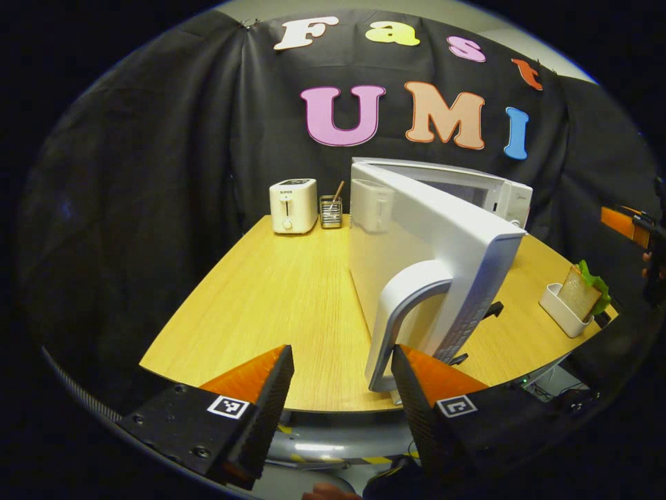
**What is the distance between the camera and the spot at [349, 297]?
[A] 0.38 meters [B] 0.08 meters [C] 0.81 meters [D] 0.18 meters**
[A]

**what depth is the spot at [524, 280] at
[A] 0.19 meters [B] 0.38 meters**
[B]

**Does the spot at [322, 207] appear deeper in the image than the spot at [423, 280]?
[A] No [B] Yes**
[B]

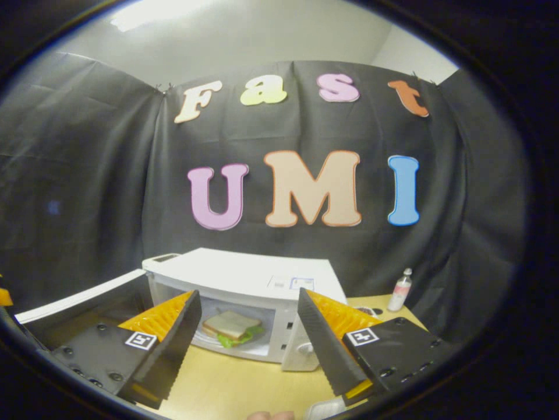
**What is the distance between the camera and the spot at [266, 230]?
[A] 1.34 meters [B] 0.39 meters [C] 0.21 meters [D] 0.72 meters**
[D]

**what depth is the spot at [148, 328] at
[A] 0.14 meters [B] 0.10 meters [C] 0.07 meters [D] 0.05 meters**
[C]

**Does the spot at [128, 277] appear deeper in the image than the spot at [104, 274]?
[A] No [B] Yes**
[A]

